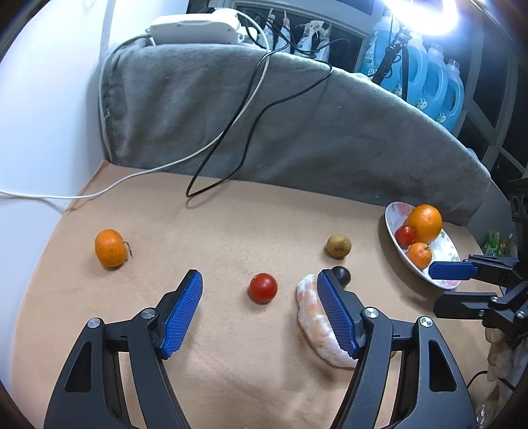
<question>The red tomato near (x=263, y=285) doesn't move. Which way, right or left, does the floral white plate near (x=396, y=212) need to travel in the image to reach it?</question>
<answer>left</answer>
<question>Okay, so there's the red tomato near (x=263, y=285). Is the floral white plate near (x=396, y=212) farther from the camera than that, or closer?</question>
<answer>farther</answer>
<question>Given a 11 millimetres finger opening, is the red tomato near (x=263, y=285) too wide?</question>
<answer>Yes.</answer>
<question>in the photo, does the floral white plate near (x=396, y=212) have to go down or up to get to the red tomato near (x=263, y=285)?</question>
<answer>down</answer>
